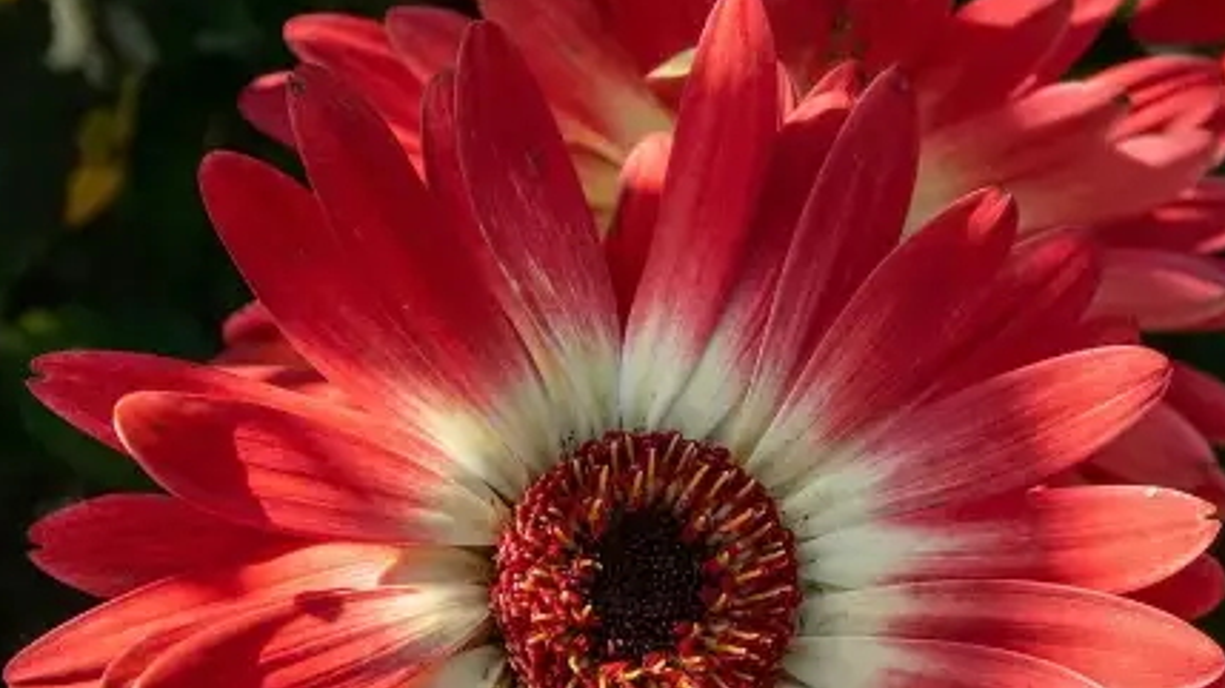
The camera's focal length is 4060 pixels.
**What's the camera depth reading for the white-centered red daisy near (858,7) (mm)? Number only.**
333

